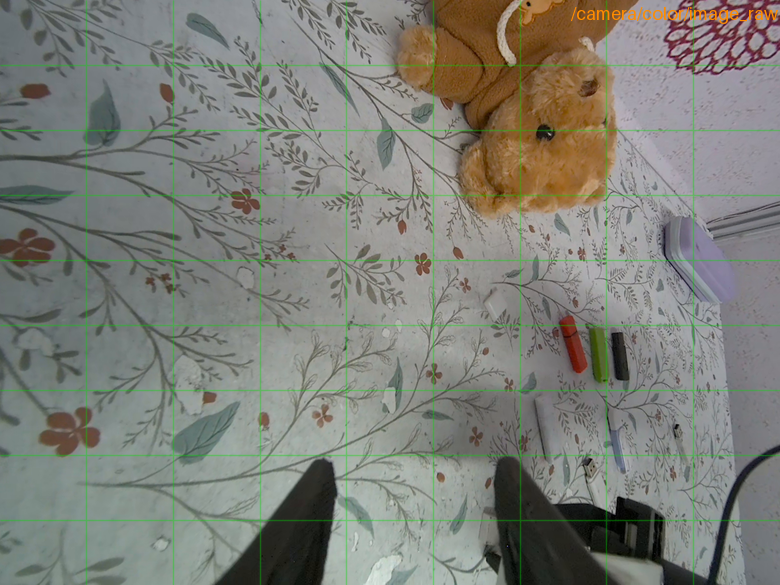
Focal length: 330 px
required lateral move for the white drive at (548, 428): right
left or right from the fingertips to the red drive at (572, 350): right
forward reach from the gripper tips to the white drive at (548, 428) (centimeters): 15.3
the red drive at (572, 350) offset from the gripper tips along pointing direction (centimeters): 21.2
